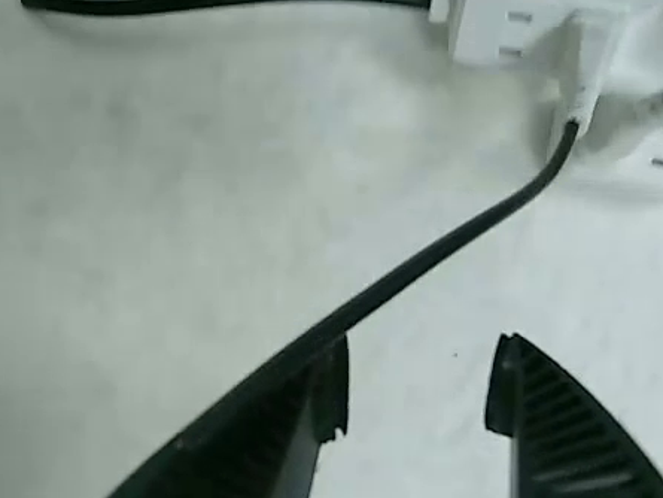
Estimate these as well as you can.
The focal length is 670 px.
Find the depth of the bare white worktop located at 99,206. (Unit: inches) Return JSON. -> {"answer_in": 8.5}
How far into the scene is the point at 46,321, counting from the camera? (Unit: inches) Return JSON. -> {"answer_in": 8.5}
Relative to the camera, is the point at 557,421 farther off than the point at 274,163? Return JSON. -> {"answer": false}
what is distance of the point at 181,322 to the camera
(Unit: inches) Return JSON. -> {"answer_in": 8.6}
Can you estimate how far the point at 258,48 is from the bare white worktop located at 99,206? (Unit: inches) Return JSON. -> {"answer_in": 2.8}
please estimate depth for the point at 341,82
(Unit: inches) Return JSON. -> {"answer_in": 8.7}
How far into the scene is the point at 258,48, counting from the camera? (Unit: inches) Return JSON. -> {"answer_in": 8.7}
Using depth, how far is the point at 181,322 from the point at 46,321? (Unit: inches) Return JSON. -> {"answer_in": 1.6}
